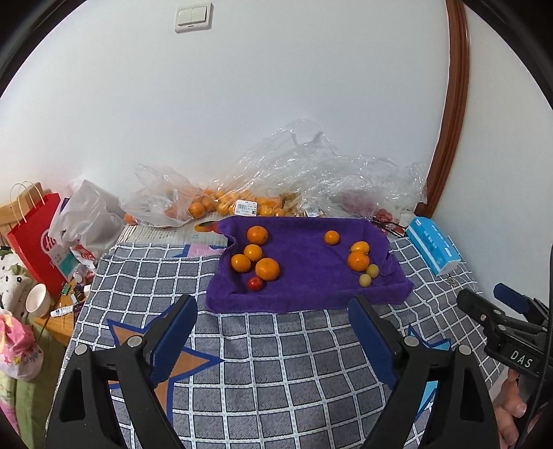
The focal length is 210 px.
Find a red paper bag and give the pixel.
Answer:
[38,242]

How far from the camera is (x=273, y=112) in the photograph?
0.459 metres

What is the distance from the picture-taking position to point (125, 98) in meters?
0.358

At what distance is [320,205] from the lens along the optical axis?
0.492 meters

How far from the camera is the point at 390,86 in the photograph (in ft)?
1.352

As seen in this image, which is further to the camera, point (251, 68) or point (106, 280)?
point (251, 68)

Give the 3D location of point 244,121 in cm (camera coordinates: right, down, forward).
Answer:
(-7.0, -29.5, 46.5)

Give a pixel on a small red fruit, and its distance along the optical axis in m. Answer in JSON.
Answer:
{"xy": [255, 283], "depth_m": 0.340}

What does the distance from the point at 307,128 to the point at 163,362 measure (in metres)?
0.560

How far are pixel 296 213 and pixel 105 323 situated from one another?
1.509 ft

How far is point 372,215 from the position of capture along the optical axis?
50.2cm

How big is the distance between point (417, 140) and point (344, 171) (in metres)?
0.367

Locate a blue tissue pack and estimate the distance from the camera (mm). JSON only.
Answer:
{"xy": [434, 244], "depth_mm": 399}

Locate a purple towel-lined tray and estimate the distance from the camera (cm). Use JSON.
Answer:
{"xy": [304, 297], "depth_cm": 31.3}

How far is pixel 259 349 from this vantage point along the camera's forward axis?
0.270 meters

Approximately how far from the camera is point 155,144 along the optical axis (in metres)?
0.462

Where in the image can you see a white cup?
(37, 299)

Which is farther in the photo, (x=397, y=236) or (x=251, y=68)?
(x=397, y=236)

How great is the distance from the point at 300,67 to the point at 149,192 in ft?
1.461

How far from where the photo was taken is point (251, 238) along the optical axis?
0.425 meters

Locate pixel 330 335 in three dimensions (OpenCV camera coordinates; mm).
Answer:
(89, 147, 294)

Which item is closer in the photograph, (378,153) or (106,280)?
(106,280)
